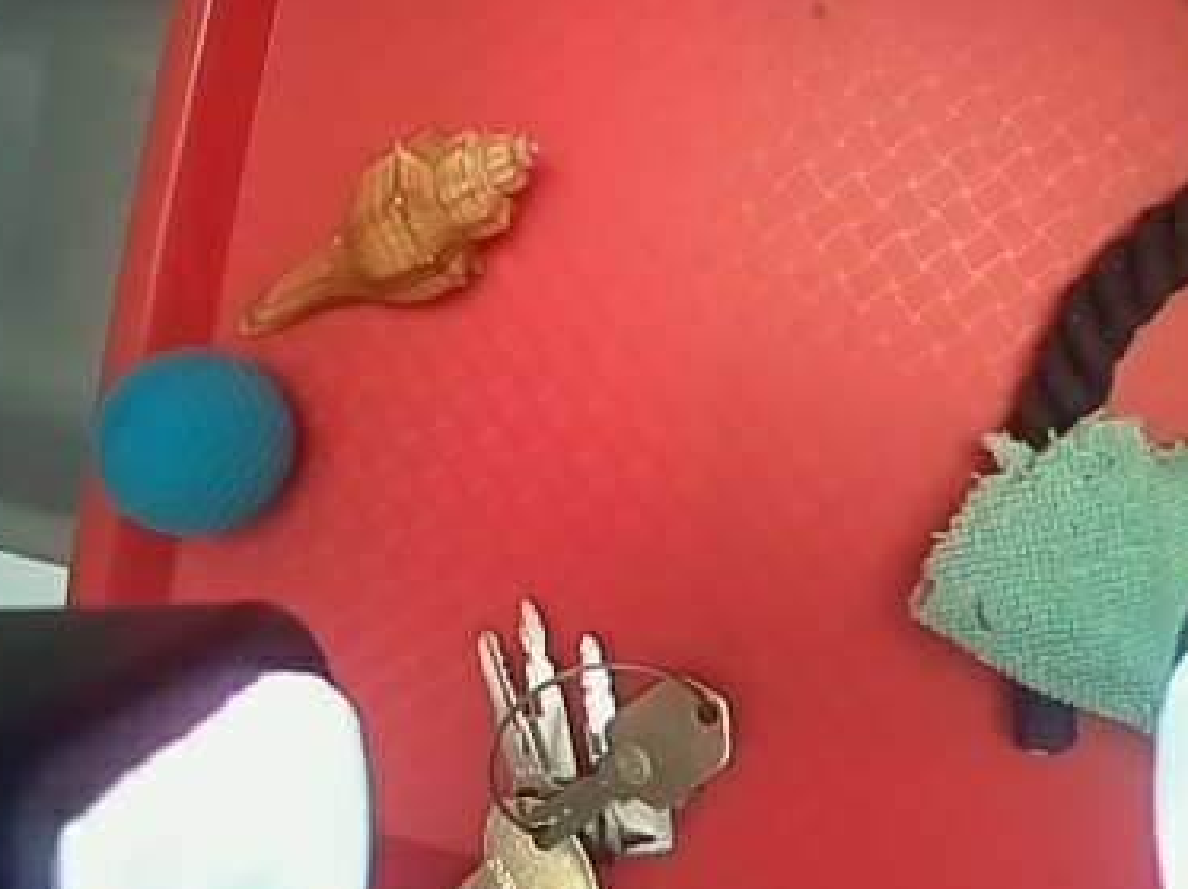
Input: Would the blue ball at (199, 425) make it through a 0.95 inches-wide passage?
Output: No.
